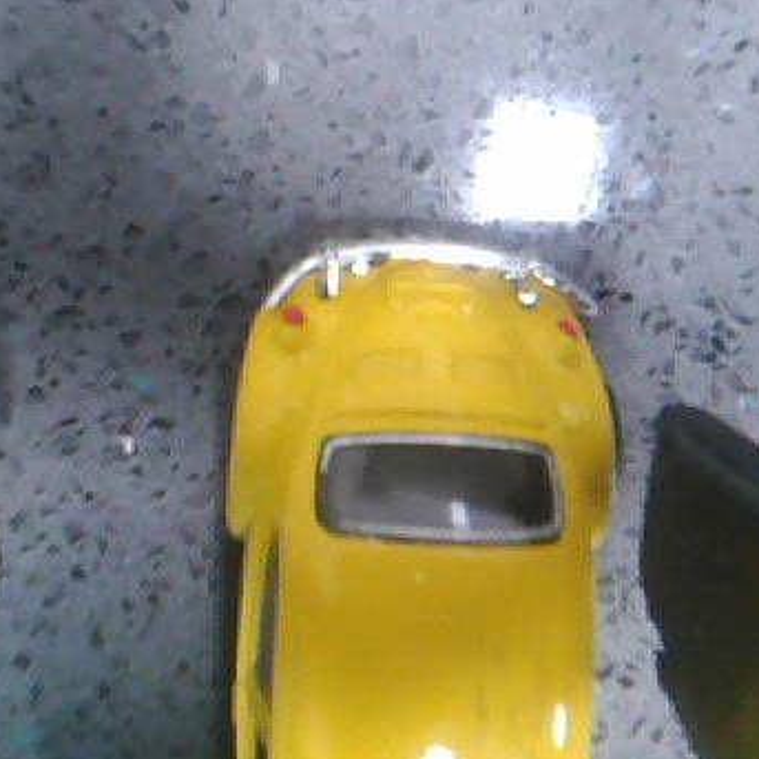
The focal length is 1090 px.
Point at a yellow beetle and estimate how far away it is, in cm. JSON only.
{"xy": [421, 487], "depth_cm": 11.0}
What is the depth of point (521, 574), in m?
0.108
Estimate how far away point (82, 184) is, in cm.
13.4
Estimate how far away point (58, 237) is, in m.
0.136
